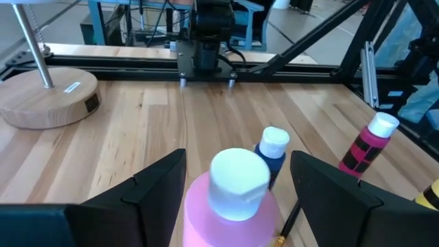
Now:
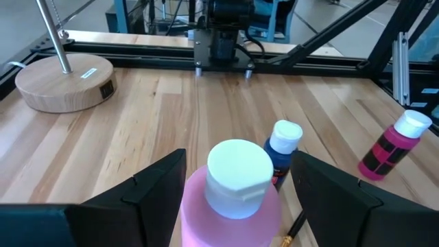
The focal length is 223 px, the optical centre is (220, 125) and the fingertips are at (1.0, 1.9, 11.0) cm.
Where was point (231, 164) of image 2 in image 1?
[233, 170]
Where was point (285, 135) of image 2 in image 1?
[274, 141]
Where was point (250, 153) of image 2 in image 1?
[247, 159]
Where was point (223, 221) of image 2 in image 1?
[225, 224]
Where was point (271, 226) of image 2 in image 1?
[269, 227]
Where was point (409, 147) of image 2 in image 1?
[382, 146]
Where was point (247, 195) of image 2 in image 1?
[250, 198]
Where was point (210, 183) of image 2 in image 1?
[213, 189]
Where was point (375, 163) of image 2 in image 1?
[354, 162]
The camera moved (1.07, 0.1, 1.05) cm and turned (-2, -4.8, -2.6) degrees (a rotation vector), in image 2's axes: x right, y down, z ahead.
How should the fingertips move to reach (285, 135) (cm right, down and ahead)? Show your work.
Match in image 1: (274, 141)
Lens distortion: small
Corrected for the turn = (274, 141) rotated by (2, 4.8, 2.6) degrees = (293, 136)
Disparity in x = 293 - 285 = 8 px, too small to triangulate
Estimated depth ~ 20.2 cm
Right of the camera = (x - centre x) * depth / focal length = (285 - 220) * 20.2 / 223 = 5.9 cm
Down from the camera = (y - centre y) * depth / focal length = (135 - 125) * 20.2 / 223 = 0.9 cm
Offset = (right, down, depth) - fingertips = (5.9, 0.9, 20.2) - (1.0, 1.9, 11.0) = (4.9, -1.0, 9.2) cm
Is that point where the fingertips would close? no
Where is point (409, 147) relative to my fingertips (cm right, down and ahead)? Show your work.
Match in image 1: (382, 146)
Lens distortion: small
Corrected for the turn = (382, 146) rotated by (2, 4.8, 2.6) degrees = (411, 148)
Disparity in x = 411 - 409 = 2 px, too small to triangulate
Estimated depth ~ 25.4 cm
Right of the camera ~ 21.8 cm
Down from the camera ~ 2.6 cm
Offset = (right, down, depth) - fingertips = (21.8, 2.6, 25.4) - (1.0, 1.9, 11.0) = (20.8, 0.7, 14.4) cm
Is that point where the fingertips would close? no
